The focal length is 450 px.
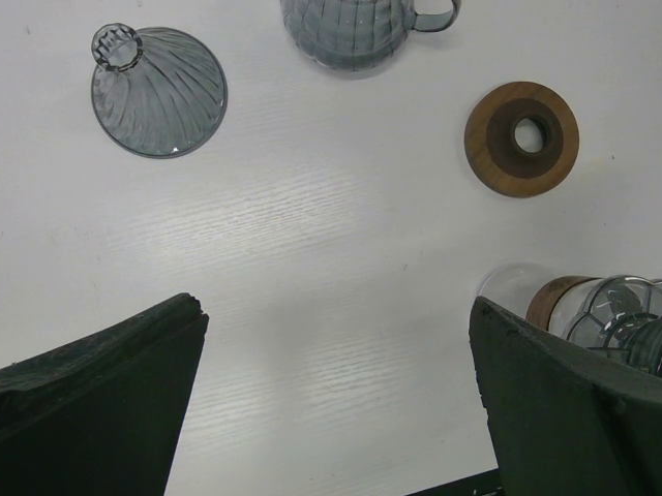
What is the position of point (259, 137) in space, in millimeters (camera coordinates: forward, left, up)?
(383, 60, 93)

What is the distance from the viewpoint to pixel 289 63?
385 mm

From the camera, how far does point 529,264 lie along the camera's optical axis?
1.285 ft

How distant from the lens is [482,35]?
39.4 cm

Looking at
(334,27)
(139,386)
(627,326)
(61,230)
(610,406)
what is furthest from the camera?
(61,230)

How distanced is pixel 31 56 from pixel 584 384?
1.488 feet

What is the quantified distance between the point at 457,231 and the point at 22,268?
0.363 meters

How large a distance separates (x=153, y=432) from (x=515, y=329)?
0.307 ft

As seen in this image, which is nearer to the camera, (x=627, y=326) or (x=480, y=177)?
(x=627, y=326)

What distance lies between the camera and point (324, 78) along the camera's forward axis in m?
0.386

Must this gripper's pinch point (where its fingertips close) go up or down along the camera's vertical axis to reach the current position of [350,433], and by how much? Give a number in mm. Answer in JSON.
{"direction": "down", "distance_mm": 141}

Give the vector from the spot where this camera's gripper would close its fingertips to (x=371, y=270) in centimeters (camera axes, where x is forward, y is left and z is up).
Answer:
(23.6, -3.4, -0.1)

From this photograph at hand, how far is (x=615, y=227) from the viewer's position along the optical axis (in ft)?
1.301

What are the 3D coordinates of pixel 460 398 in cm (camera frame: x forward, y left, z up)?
(38.7, -11.4, -13.2)

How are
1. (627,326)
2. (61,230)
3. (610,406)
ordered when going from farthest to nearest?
(61,230), (627,326), (610,406)

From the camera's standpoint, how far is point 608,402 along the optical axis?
66 millimetres

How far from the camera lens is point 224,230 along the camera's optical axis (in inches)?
14.94

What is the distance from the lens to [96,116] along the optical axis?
0.374 metres

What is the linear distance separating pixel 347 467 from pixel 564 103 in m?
0.368

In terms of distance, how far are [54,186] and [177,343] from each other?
31.6cm

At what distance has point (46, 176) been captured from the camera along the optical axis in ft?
1.225

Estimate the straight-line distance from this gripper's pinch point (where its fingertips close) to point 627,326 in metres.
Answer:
0.192

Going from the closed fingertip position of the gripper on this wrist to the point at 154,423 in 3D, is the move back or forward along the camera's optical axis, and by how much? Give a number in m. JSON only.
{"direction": "back", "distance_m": 0.035}

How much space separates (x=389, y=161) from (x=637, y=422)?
343 mm

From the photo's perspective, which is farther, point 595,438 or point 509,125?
point 509,125

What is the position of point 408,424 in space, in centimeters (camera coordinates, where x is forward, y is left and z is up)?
(38.4, -6.7, -15.3)

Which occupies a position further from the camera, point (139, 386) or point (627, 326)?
point (627, 326)
